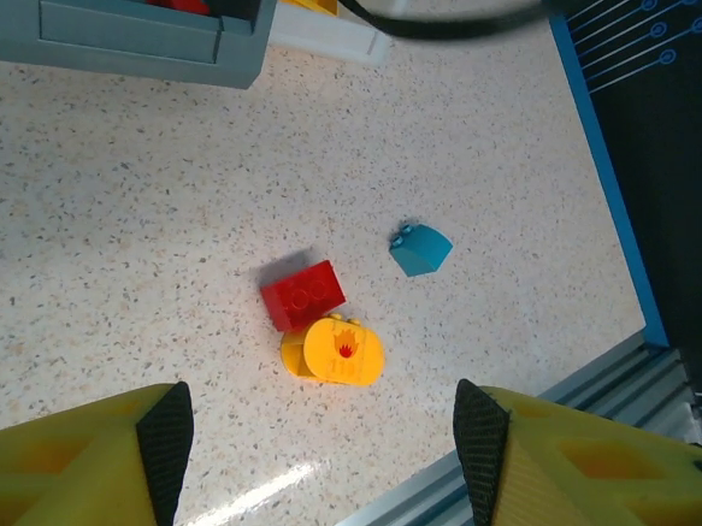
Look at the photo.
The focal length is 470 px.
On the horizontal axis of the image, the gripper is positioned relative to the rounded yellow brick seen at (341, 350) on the left.
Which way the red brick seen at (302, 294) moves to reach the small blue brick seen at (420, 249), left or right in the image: right.
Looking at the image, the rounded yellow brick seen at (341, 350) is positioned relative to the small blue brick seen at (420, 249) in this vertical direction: down.
